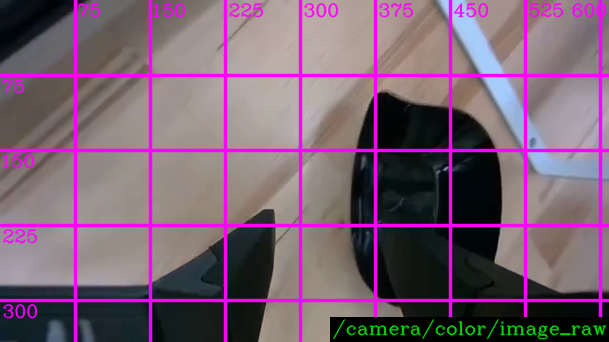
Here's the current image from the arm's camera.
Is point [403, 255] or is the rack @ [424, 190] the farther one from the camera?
the rack @ [424, 190]

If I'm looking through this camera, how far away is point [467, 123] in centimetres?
13.3 centimeters

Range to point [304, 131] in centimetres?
12.3 centimeters

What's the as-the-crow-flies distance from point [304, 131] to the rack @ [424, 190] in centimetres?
5.9 centimeters

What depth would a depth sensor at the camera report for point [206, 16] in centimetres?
10.6 centimeters

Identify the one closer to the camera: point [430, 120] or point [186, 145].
point [186, 145]

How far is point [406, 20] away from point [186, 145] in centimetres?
10.8 centimeters

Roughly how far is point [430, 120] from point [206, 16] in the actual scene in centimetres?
9.6 centimeters

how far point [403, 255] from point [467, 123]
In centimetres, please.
7.6 centimeters

